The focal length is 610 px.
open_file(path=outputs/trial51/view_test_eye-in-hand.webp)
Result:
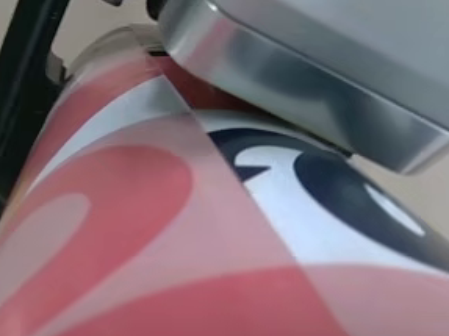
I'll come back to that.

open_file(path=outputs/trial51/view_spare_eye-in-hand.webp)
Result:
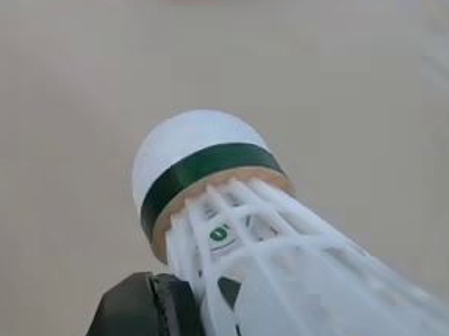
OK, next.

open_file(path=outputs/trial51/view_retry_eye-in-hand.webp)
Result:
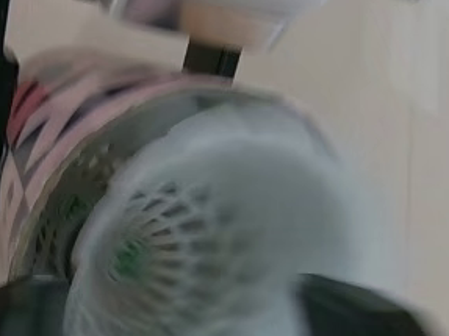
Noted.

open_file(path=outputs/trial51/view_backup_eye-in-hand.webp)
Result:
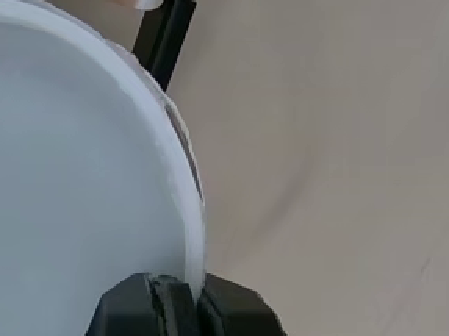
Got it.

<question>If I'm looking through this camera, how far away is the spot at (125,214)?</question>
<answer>103 millimetres from the camera.</answer>
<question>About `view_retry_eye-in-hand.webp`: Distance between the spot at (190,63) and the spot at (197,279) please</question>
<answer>About 81 millimetres, straight-line.</answer>
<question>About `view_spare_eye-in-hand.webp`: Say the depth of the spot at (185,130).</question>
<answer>I'd estimate 106 millimetres.</answer>
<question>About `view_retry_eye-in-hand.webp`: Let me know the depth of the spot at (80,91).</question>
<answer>Roughly 138 millimetres.</answer>
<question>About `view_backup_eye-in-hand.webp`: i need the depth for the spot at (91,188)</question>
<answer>Around 102 millimetres.</answer>
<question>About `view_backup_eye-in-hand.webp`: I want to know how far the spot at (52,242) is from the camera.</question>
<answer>Depth: 104 millimetres.</answer>
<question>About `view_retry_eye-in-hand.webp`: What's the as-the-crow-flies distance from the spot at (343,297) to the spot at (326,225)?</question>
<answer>Close to 42 millimetres.</answer>
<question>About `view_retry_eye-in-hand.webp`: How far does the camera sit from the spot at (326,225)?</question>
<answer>The camera is 132 millimetres from the spot at (326,225).</answer>
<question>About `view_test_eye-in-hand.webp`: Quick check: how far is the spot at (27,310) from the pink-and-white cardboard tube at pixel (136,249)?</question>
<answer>Around 13 millimetres.</answer>
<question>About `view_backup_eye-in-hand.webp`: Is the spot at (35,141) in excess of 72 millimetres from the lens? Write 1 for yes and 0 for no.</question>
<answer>1</answer>
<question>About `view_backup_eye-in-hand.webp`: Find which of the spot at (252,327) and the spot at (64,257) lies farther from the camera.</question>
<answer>I think the spot at (64,257).</answer>
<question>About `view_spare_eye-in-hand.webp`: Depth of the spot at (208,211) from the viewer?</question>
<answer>Maybe 93 millimetres.</answer>
